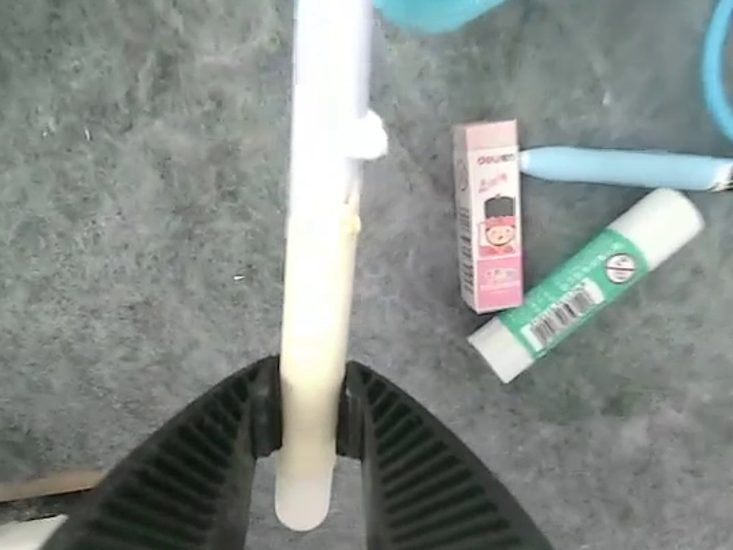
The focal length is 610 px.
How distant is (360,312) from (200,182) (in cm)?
6.7

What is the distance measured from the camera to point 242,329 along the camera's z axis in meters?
0.202

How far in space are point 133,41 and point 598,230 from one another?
162 millimetres

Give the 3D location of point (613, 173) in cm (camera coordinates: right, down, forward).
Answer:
(8.2, -3.4, 20.7)

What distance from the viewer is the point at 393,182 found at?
0.664 feet

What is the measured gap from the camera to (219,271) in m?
0.198

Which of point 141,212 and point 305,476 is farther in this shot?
point 141,212

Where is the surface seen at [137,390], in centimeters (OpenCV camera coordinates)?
(-7.6, 3.8, 20.2)

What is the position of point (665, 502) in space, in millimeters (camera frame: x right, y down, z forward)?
(115, 88, 241)

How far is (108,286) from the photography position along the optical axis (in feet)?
0.637

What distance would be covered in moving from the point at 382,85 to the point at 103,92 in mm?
85

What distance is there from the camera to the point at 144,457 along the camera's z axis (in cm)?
9.6

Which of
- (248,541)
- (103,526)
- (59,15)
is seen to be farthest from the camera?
(248,541)

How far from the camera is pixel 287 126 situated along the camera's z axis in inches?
7.61

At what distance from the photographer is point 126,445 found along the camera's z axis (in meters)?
0.205

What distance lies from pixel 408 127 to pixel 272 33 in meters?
0.051

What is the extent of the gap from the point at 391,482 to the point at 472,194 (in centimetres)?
11.4

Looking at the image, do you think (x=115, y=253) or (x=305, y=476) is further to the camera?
(x=115, y=253)

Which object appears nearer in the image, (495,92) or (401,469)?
(401,469)

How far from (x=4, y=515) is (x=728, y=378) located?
0.861 ft

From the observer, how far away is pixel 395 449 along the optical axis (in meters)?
0.105

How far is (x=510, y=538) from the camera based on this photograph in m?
0.085

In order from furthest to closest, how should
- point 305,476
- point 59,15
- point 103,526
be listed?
point 59,15 > point 305,476 > point 103,526
